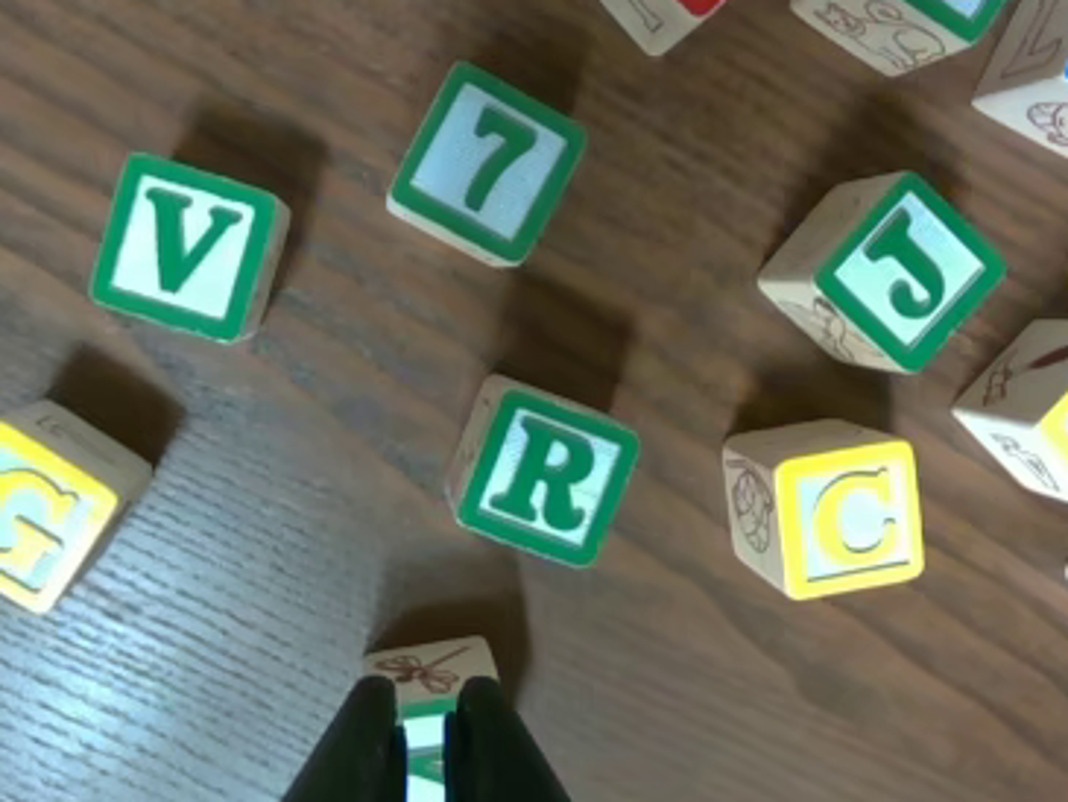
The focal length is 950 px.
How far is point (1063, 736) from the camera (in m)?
0.234
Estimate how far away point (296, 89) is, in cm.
20.8
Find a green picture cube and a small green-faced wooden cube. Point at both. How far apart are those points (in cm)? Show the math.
Green picture cube: at (542, 463), depth ≈ 19.0 cm
Small green-faced wooden cube: at (882, 276), depth ≈ 18.8 cm
Gap in the image plane ≈ 7.7 cm
Depth gap = 19.0 − 18.8 = 0.2 cm
Straight-line distance = √(gap in the image plane² + depth gap²) = √(7.7² + 0.2²) = 7.7 cm
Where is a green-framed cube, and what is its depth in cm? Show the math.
Position in the image: (478, 188)
Edge pixels: (450, 245), (525, 96)
Apparent span = √((525 − 450)² + (245 − 96)²) = 167 px
Real span ≈ 3.2 cm
Depth = focal length × real span ÷ apparent span = 950 × 3.2 ÷ 167 = 18.2 cm
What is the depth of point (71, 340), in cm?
21.2
